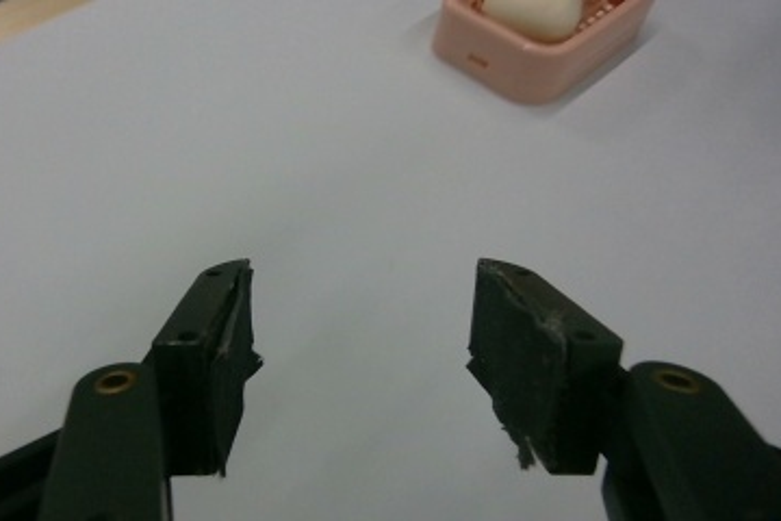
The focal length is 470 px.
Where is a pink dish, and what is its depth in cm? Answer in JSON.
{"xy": [526, 57], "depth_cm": 24.9}
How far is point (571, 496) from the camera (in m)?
0.166
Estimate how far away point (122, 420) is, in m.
0.061
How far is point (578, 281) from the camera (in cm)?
21.3
